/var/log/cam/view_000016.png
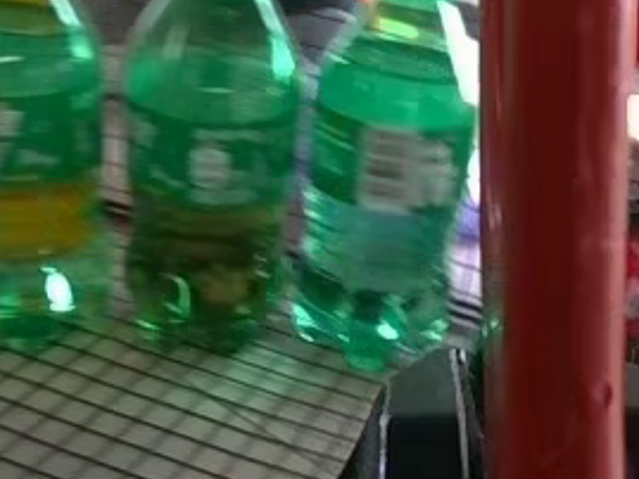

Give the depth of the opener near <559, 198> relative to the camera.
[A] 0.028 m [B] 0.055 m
[B] 0.055 m
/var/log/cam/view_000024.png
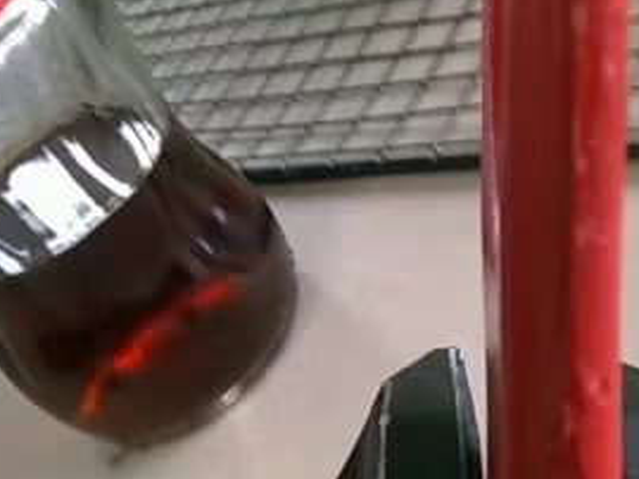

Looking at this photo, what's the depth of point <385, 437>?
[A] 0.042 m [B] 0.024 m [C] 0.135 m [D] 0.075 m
[D] 0.075 m
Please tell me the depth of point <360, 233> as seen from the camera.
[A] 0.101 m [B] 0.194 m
[B] 0.194 m
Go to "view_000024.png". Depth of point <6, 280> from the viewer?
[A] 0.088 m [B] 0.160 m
[B] 0.160 m
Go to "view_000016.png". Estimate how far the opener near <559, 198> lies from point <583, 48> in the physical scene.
0.009 m
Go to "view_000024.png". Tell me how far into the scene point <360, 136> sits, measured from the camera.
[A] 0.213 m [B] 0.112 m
[A] 0.213 m
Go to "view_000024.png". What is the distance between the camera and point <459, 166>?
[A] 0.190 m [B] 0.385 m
[A] 0.190 m
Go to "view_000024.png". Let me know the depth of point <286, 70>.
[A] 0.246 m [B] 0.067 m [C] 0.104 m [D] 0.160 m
[A] 0.246 m
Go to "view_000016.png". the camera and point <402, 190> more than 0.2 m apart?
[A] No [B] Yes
[B] Yes
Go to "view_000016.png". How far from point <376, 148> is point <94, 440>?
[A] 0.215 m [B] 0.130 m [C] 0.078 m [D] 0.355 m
[B] 0.130 m
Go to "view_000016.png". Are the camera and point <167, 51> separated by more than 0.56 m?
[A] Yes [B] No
[B] No
